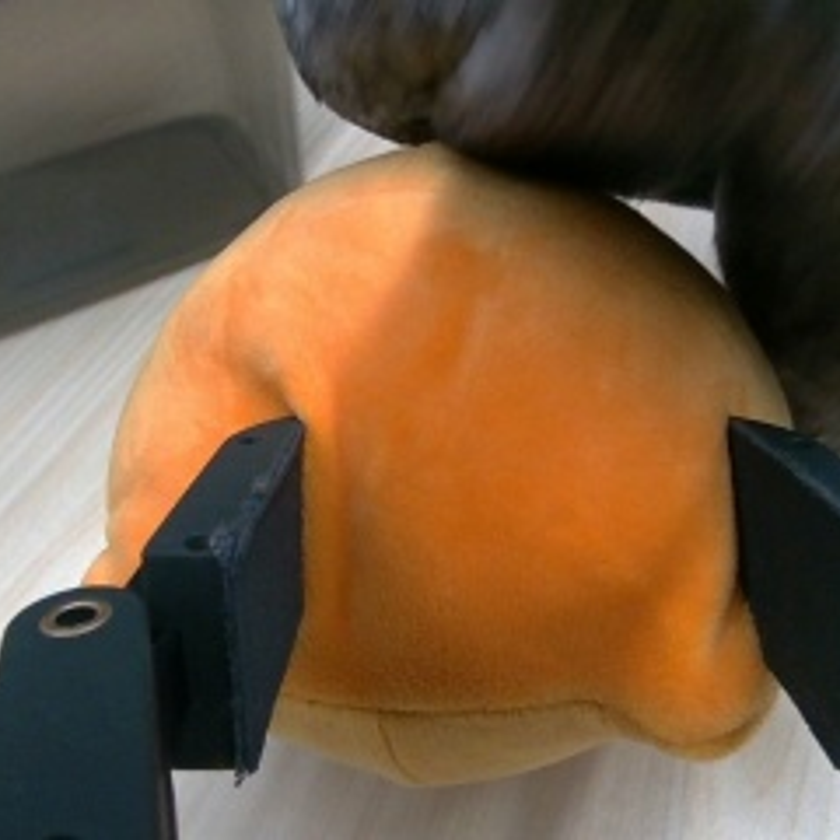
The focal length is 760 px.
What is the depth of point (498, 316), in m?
0.09
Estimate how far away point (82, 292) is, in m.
0.29
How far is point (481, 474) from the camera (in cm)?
8.6
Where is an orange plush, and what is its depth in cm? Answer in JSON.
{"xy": [502, 348], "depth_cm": 8.7}
